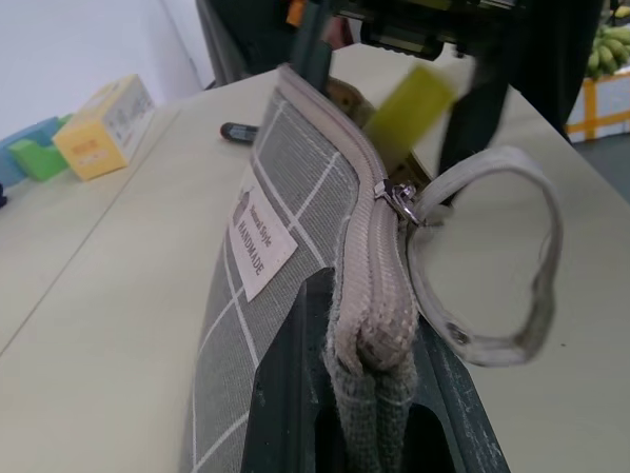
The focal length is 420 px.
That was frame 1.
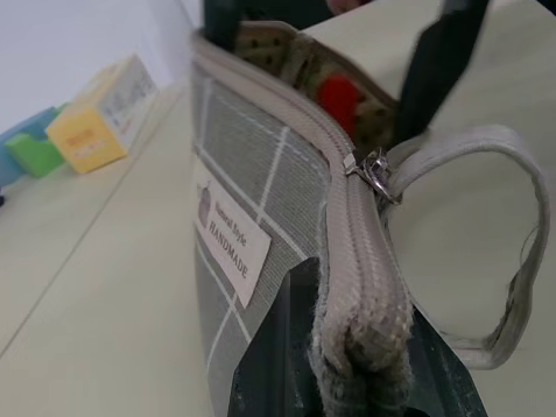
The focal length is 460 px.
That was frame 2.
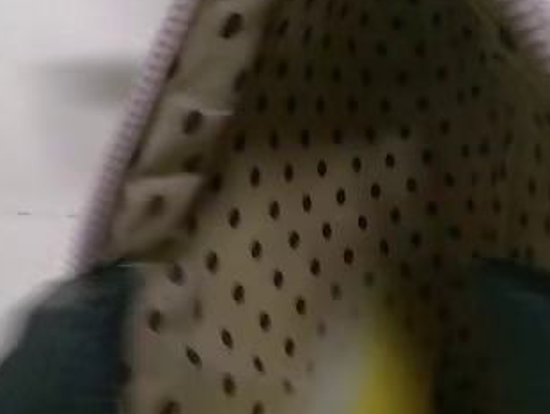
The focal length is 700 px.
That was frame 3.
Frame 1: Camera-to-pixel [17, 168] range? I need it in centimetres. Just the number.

56.7

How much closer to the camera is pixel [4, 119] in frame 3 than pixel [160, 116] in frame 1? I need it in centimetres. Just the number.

47.9

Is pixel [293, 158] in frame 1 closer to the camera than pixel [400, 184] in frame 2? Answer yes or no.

no

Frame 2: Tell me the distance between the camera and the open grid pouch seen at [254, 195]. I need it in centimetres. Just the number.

13.1

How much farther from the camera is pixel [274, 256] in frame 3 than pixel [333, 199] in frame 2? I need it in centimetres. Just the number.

4.9

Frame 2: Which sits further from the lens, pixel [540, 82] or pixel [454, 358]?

pixel [540, 82]

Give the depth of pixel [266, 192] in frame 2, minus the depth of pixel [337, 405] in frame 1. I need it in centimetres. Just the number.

6.6

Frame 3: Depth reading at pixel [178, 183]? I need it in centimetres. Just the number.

11.8

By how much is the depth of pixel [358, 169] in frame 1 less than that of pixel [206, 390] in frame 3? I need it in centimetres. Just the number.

2.1

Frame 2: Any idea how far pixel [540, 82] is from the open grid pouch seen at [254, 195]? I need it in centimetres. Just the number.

22.2

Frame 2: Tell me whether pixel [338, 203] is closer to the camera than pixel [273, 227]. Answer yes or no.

yes

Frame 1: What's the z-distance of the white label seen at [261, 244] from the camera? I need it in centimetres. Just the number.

13.8

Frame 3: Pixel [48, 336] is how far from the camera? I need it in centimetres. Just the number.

7.8

